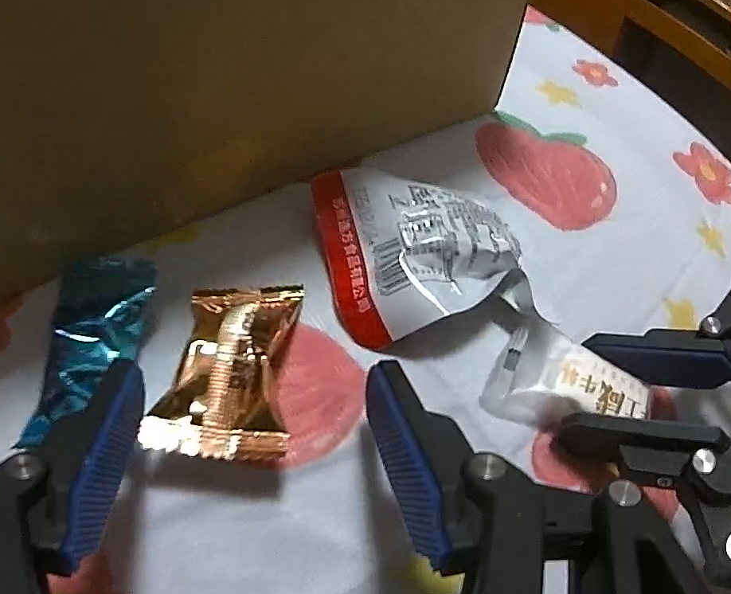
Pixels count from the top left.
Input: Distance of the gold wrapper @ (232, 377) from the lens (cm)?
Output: 12.0
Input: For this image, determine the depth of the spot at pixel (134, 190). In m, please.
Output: 0.141
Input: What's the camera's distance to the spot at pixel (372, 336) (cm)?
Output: 15.5
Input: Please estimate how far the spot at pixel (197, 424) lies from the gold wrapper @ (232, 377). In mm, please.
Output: 15
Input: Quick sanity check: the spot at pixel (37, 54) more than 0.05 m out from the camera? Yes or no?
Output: yes
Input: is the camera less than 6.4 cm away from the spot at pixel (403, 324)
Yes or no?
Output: no
